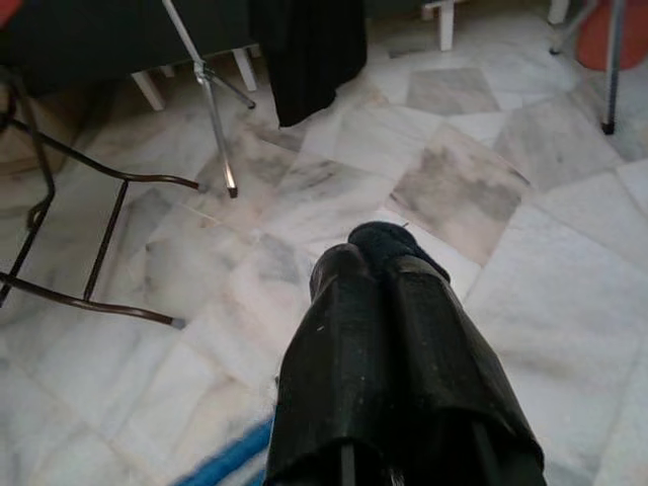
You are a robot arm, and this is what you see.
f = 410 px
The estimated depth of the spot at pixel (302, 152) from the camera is 121.4 centimeters.
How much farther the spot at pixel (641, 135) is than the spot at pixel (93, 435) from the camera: 13.7 centimeters.
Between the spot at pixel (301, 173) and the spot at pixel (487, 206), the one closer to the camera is the spot at pixel (487, 206).
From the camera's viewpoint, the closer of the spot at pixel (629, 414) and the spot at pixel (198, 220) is the spot at pixel (629, 414).
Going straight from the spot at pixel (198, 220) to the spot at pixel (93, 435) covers 57.1 centimeters.
